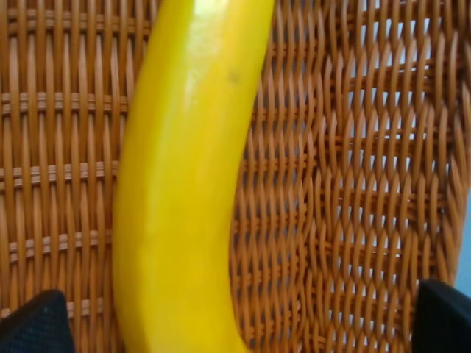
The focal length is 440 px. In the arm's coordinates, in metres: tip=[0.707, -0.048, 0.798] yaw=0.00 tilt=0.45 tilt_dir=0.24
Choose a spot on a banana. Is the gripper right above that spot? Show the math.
Banana: pixel (179, 191)
Where the gripper would land: (215, 255)
Offset right in the picture ~ -0.011 m
Offset up in the picture ~ 0.022 m
Picture right, in the arm's axes = (cos(yaw), sin(yaw)) = (cos(0.00), sin(0.00)) = (1.000, 0.000)
Picture up, in the arm's axes = (-sin(yaw), cos(yaw)) = (0.000, 1.000)
Move = offset right * picture right + offset up * picture up = -0.011 * (1.000, 0.000) + 0.022 * (0.000, 1.000) = (-0.011, 0.022) m
Target = tip + move = (0.707, -0.048) + (-0.011, 0.022) = (0.696, -0.026) m
Length of the move = sqrt((-0.011)**2 + 0.022**2) = 0.025 m
Lined up (within 0.02 m)? 0.025 >= 0.02, so no
